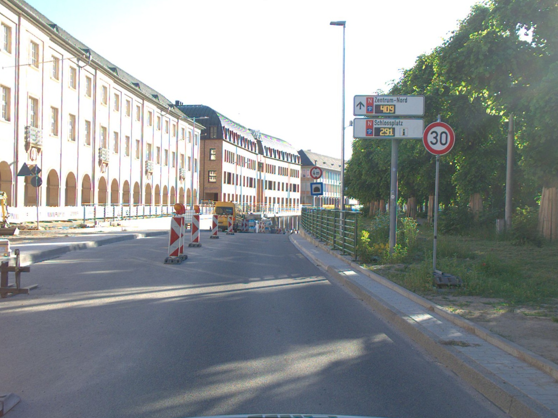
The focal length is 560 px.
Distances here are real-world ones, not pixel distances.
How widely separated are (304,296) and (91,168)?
4294 cm

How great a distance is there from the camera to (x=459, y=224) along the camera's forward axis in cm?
2564

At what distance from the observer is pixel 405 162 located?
1276 inches

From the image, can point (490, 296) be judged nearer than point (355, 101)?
Yes

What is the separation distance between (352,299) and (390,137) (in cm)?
592

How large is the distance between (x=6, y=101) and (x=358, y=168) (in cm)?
2637

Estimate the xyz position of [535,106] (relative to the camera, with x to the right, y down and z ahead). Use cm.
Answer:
(759, -289, 1688)

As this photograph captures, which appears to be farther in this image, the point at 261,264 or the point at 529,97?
the point at 529,97

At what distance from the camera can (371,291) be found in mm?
9869

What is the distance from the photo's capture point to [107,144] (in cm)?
5269

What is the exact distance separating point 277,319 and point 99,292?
11.7 ft

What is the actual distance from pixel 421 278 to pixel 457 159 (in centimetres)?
1923

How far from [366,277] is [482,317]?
464 cm

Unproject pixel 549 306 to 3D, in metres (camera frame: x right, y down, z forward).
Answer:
(3.94, 1.35, 8.33)

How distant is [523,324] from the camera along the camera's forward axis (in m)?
6.99

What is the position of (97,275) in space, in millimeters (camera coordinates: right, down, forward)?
(-3830, 1346, 11785)

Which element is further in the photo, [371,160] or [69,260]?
[371,160]

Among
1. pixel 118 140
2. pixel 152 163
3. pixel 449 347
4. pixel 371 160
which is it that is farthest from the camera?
pixel 152 163

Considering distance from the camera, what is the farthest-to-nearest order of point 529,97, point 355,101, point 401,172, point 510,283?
point 401,172 → point 529,97 → point 355,101 → point 510,283

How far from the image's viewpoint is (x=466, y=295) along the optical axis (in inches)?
361

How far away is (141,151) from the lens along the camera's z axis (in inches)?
2488

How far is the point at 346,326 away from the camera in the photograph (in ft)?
24.7

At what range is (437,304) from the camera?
806 cm
